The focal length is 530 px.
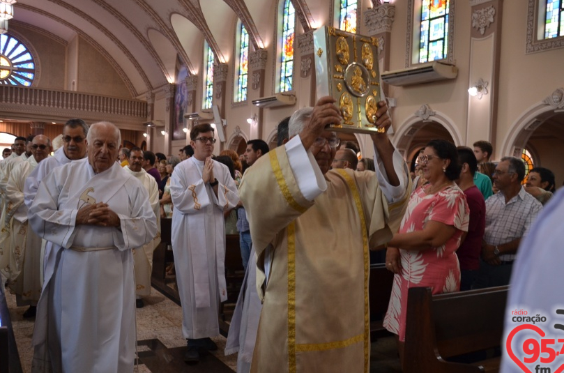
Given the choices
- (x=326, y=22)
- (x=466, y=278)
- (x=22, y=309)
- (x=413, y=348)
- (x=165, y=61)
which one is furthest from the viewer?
(x=165, y=61)

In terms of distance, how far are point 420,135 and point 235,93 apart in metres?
6.35

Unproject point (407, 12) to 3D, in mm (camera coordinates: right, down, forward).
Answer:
(2739, -3789, 11677)

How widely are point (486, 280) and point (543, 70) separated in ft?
21.0

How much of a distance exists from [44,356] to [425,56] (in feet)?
33.7

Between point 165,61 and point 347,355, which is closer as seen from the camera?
point 347,355

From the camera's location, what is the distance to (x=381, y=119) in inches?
77.8

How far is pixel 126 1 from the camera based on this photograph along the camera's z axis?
20.3m

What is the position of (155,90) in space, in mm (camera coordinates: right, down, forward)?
(-5629, -4234, 23497)

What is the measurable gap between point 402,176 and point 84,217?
1756 mm

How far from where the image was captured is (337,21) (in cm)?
1379

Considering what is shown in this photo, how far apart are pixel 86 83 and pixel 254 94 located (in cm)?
1042

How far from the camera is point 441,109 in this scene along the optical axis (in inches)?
431

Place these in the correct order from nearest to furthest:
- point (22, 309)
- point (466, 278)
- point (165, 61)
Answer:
point (466, 278) → point (22, 309) → point (165, 61)

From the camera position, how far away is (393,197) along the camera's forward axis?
2128mm

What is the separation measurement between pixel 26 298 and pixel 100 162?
9.89 ft

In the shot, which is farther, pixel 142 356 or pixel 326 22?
pixel 326 22

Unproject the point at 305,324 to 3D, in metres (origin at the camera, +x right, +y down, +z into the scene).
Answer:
(0.09, 0.52, 2.01)

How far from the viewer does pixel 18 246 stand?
5.62 metres

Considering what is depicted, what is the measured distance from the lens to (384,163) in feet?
6.90

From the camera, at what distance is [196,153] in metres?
4.53

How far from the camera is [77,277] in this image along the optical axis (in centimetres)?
293

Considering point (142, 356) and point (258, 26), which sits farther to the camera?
point (258, 26)
